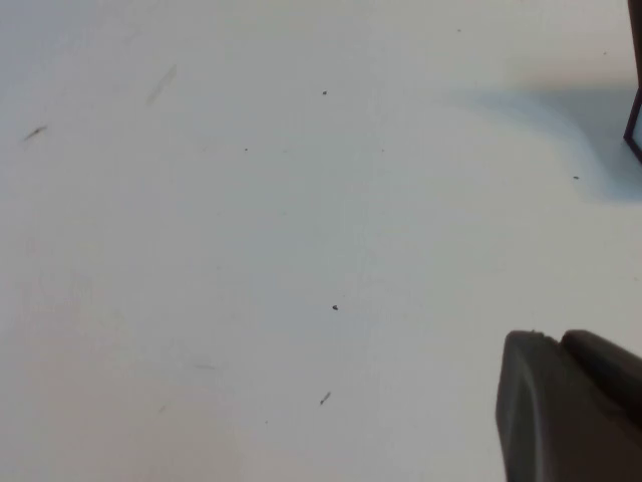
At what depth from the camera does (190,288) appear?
29.4 centimetres

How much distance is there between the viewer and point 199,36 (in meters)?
0.47

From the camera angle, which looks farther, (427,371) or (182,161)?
(182,161)

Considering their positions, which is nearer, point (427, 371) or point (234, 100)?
point (427, 371)

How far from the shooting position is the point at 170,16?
49.7 centimetres

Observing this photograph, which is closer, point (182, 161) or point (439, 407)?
point (439, 407)

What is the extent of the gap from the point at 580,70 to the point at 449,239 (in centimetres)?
17.2

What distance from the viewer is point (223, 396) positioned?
0.25m

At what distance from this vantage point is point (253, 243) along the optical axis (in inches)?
12.18

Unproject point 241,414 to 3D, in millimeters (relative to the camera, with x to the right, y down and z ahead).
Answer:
(-30, 66, 242)

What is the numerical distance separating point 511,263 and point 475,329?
4.2 cm

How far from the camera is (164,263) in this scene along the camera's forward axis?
0.31 meters

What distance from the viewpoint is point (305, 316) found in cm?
27.3

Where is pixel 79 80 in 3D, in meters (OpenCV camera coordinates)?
(-0.172, -0.122, 0.443)

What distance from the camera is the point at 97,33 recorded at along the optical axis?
19.36 inches

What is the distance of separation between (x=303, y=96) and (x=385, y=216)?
0.13 m

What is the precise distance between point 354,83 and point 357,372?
22.1 centimetres

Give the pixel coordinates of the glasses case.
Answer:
(636,109)
